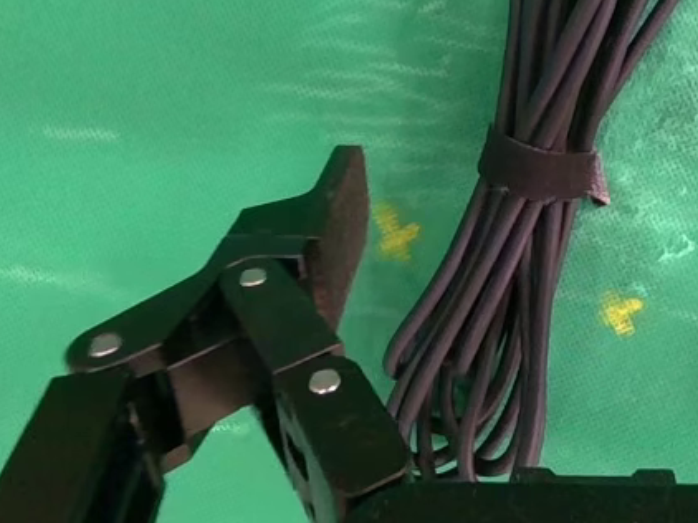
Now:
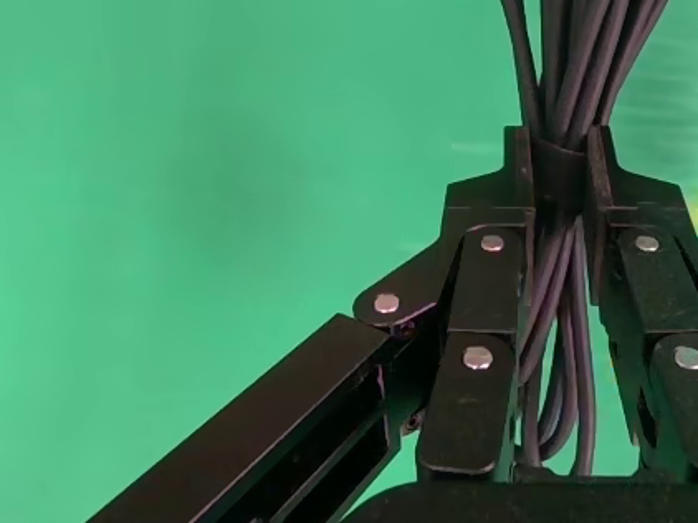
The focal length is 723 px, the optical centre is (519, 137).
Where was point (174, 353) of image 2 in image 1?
out of view
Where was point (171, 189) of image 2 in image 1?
out of view
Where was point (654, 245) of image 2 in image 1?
on the gripper
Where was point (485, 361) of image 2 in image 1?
on the gripper
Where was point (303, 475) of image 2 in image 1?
on the gripper
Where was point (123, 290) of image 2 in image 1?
out of view
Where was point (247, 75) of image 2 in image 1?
out of view
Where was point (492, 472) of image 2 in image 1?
on the gripper
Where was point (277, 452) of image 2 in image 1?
on the gripper
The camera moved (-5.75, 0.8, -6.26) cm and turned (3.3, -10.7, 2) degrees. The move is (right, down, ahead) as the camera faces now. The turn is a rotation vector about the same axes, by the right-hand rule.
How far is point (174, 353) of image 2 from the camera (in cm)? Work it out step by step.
Match in image 1: out of view, so can't triangulate
Depth ≈ 28.2 cm
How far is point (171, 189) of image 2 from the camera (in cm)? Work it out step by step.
Match in image 1: out of view, so can't triangulate
Depth ≈ 27.2 cm
